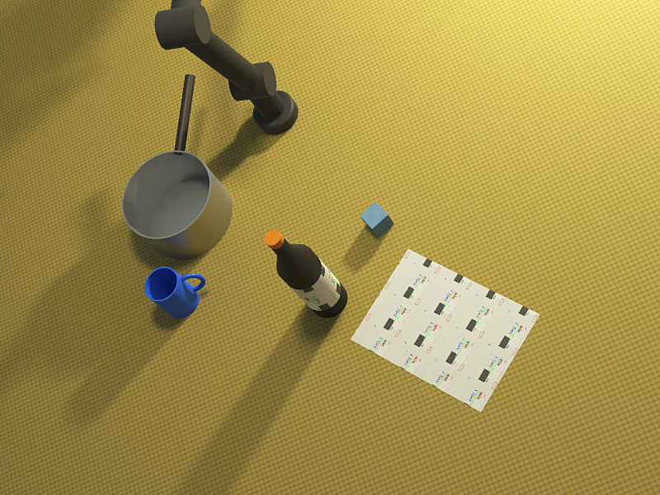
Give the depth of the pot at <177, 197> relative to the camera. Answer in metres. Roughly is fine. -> 2.5
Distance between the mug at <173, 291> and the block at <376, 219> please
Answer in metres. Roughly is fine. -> 0.4
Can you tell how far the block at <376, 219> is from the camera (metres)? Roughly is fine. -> 2.3
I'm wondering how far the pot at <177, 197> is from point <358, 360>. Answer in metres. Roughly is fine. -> 0.6
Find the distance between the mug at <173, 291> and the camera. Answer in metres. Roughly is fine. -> 2.3
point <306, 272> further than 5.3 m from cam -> nope
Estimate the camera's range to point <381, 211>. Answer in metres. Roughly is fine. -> 2.3
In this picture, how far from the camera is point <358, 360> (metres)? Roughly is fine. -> 2.2
